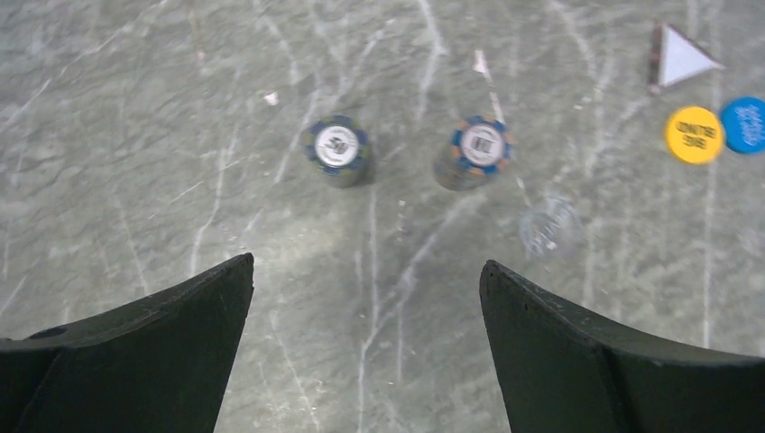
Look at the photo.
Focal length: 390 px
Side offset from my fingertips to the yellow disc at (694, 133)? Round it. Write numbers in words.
twenty-seven centimetres to the right
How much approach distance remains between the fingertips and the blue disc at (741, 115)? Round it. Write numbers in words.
twenty centimetres
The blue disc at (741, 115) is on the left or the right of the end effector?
right
